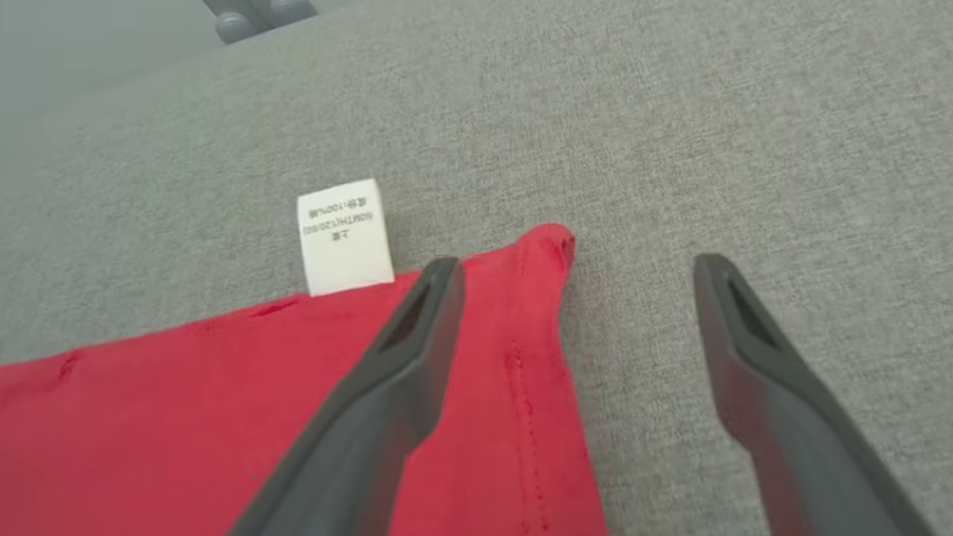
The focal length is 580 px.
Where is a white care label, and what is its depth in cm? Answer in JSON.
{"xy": [339, 212], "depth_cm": 18.1}
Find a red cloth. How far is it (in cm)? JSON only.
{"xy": [28, 500], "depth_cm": 16.9}
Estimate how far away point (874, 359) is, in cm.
14.2
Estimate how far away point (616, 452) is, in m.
0.144
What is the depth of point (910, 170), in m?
0.167
